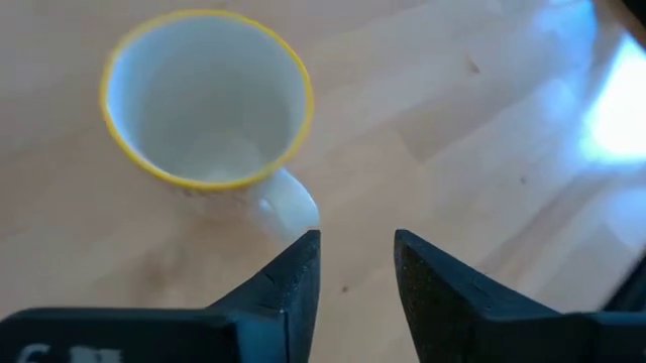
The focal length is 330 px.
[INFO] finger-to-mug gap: 162 mm.
